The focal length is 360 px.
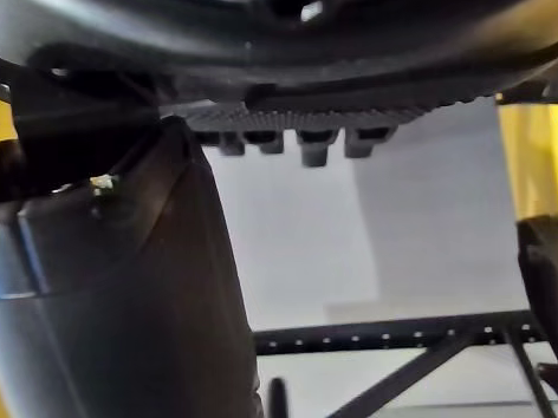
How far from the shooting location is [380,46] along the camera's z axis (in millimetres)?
59

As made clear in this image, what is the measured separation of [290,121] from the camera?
0.296 ft

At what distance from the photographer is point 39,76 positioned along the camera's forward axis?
61mm

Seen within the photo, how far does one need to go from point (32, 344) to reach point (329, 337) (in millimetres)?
655

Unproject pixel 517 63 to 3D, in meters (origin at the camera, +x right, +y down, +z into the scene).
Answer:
(0.042, -0.026, 0.065)

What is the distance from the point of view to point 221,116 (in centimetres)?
8.5

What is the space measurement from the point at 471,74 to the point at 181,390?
0.077m

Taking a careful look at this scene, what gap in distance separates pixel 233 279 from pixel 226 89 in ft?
0.144

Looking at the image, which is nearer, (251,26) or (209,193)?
(251,26)

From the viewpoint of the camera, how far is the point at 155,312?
0.060 m

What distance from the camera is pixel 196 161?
0.238ft

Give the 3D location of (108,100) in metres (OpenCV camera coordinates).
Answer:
(-0.031, -0.020, 0.062)

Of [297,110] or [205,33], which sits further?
[297,110]

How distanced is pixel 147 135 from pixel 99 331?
0.113 ft

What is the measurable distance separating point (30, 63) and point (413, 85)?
0.070m

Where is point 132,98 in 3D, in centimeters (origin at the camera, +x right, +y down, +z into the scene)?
(-2.7, -2.1, 6.4)

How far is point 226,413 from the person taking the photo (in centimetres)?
7.8

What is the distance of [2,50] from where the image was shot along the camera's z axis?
0.060 m

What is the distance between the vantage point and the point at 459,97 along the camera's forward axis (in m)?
0.071

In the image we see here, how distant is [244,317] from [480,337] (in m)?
0.646
